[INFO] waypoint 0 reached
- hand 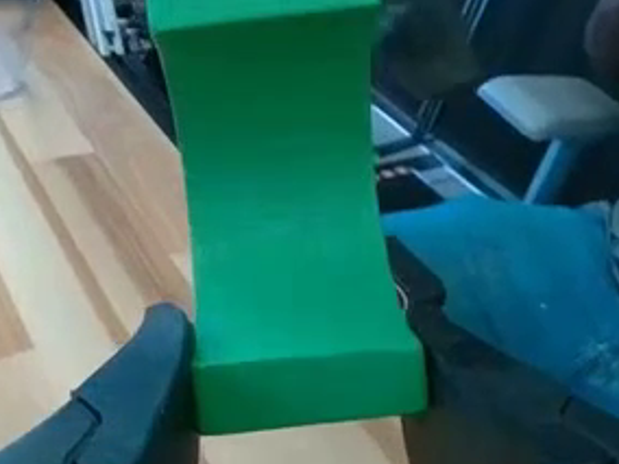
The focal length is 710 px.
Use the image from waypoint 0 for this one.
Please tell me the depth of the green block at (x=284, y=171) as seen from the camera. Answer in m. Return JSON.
{"result_m": 0.097}
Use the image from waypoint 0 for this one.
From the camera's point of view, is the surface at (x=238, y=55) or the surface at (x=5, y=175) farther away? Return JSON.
{"result": "surface at (x=5, y=175)"}
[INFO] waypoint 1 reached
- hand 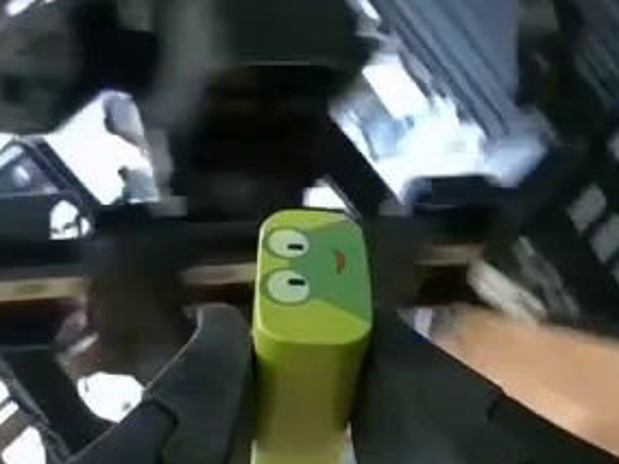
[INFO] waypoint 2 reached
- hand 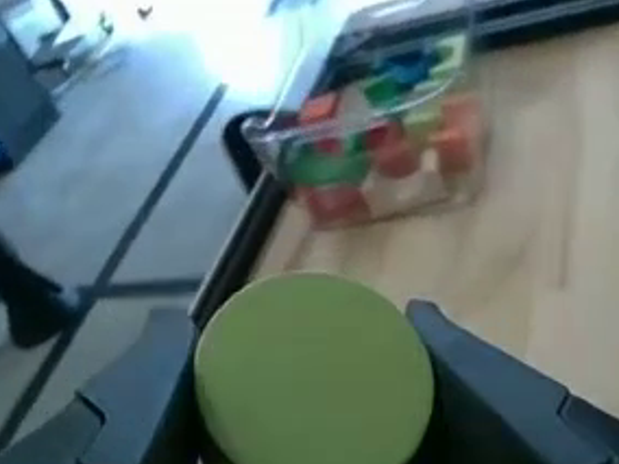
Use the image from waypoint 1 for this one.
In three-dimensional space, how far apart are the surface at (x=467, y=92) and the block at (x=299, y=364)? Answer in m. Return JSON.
{"result_m": 3.369}
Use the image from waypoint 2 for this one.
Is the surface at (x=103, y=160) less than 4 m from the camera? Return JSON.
{"result": true}
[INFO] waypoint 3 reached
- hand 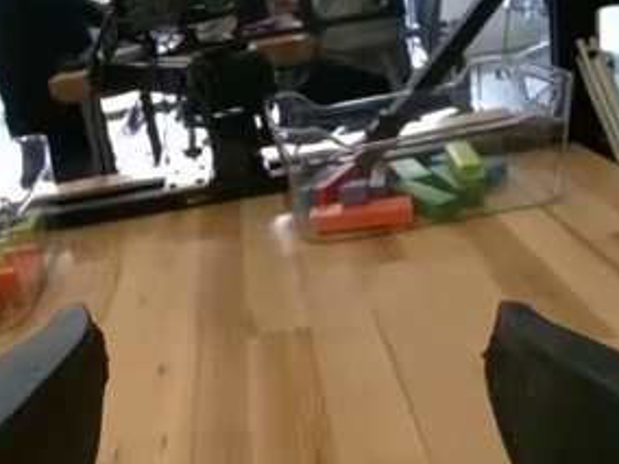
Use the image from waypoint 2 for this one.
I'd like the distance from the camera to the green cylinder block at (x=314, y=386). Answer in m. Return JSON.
{"result_m": 0.088}
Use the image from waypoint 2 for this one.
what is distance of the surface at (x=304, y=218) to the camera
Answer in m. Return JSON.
{"result_m": 0.620}
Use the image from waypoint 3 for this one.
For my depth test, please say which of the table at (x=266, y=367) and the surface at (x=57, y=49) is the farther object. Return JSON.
{"result": "surface at (x=57, y=49)"}
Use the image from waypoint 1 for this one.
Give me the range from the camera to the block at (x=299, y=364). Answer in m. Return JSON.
{"result_m": 0.087}
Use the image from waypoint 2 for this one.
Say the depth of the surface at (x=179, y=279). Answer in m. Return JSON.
{"result_m": 2.099}
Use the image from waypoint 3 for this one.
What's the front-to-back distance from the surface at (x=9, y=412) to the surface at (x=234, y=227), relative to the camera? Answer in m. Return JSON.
{"result_m": 0.617}
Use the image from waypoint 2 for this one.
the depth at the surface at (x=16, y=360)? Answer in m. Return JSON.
{"result_m": 2.096}
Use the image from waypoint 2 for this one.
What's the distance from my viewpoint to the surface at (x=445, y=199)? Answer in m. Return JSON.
{"result_m": 0.565}
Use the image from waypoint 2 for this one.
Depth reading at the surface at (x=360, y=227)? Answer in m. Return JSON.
{"result_m": 0.583}
